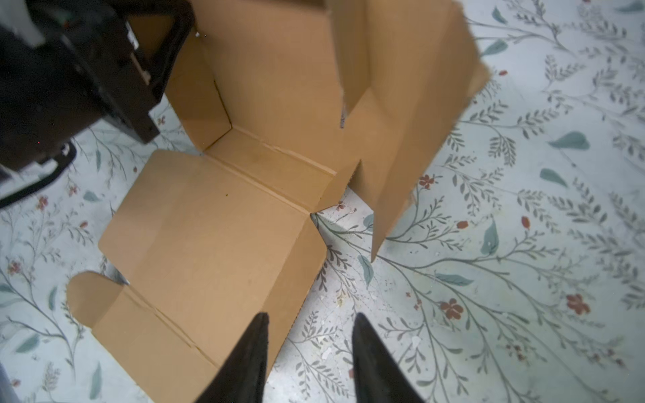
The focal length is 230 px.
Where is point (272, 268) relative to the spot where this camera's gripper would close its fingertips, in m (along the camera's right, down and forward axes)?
(-0.035, 0.013, 0.118)

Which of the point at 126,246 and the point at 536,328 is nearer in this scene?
the point at 536,328

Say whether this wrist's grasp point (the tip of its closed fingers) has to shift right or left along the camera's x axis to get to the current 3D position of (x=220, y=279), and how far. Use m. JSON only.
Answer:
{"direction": "left", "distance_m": 0.085}

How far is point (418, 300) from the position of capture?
0.635 feet

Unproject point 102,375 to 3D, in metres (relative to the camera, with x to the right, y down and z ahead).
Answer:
(-0.201, 0.164, 0.220)

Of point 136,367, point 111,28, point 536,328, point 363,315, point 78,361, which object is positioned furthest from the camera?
point 78,361

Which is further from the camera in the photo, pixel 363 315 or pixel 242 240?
pixel 242 240

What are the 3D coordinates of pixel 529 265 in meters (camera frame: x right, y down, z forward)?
(0.181, 0.054, 0.187)

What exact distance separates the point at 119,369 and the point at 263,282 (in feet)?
0.538

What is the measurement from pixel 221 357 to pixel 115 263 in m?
0.149

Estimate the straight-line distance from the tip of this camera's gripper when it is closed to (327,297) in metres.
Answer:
0.118

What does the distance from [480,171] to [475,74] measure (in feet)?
0.606

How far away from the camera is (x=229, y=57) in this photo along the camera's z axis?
0.194 m

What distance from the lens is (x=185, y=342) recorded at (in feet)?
0.680

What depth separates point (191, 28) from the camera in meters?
0.184

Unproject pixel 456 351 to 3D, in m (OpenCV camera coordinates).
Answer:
(0.115, 0.115, 0.179)

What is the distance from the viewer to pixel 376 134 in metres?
0.166

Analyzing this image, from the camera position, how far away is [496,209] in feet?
0.667

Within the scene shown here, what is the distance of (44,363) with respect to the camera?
0.234 m

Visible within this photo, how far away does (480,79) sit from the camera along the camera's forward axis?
6.7 cm

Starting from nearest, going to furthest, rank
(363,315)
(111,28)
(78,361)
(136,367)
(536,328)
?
(363,315), (111,28), (536,328), (136,367), (78,361)

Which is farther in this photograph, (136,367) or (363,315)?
(136,367)

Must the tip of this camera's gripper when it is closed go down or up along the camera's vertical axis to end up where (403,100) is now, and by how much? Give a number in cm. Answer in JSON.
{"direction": "up", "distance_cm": 10.3}

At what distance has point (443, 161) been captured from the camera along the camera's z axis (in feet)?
0.733

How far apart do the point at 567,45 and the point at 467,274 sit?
0.826 ft

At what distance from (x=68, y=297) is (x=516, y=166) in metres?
0.443

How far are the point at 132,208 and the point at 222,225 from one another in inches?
4.32
